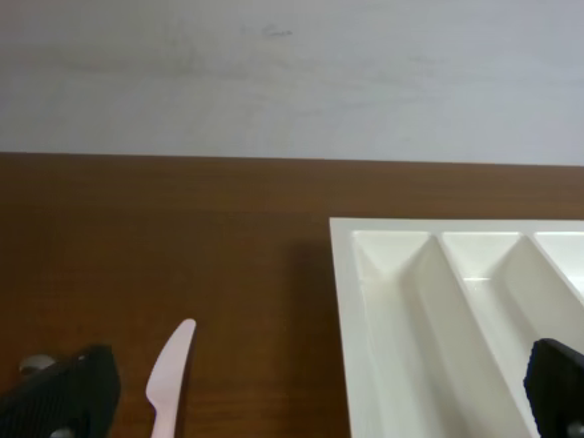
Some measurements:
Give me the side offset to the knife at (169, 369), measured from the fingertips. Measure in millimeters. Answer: 105 millimeters left, roughly.
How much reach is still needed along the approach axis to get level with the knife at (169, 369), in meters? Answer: Estimated 0.142 meters.
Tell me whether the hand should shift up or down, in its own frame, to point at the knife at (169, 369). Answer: Move down.
